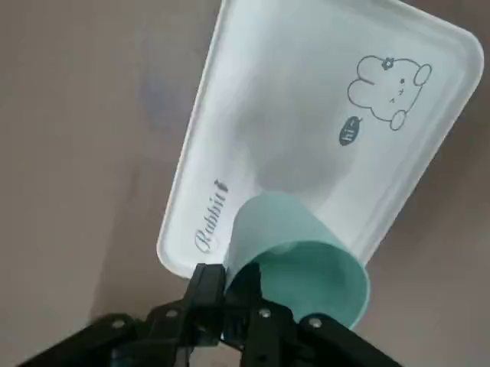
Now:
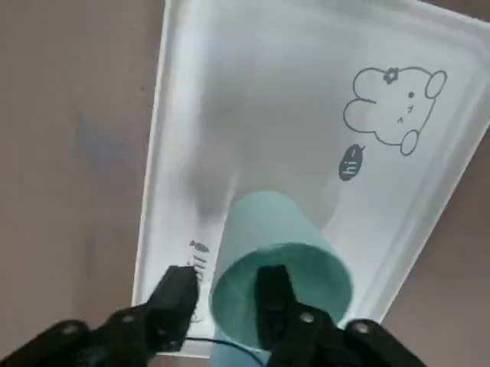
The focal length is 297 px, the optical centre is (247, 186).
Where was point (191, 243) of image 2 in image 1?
[215, 181]
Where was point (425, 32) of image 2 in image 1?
[417, 32]
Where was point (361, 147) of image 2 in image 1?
[359, 119]
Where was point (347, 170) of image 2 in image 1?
[346, 137]
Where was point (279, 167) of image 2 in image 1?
[293, 127]
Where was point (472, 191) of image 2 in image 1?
[446, 167]
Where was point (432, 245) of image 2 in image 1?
[411, 211]
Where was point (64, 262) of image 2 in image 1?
[115, 187]
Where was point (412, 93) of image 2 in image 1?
[403, 80]
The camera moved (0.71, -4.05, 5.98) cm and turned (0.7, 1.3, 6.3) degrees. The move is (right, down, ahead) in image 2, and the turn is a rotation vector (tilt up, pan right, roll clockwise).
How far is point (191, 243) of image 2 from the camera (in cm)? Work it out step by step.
Same point in image 1: (215, 181)
Lens distortion: small
Corrected for the turn = (215, 181) rotated by (-0.7, -1.3, -6.3) degrees = (208, 189)
Parallax in y = 189 - 243 = -54 px
Pixels from centre = 189 - 186 = 3 px
Depth = (focal length * move down - pixels from centre * move ahead) / parallax = (297 * (-4.05) - 3 * 5.98) / (-54) = (-1202.85 - 17.94) / (-54) = -1220.79 / (-54) = 22.6 cm
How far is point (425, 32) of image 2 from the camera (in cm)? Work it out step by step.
Same point in image 1: (417, 32)
Lens distortion: small
Corrected for the turn = (417, 32) rotated by (-0.7, -1.3, -6.3) degrees = (390, 21)
Parallax in x = 390 - 425 = -35 px
Pixels from centre = 390 - 247 = 143 px
Depth = (focal length * move right - pixels from centre * move ahead) / parallax = (297 * 0.71 - 143 * 5.98) / (-35) = (210.87 - 855.14) / (-35) = -644.27 / (-35) = 18.4 cm
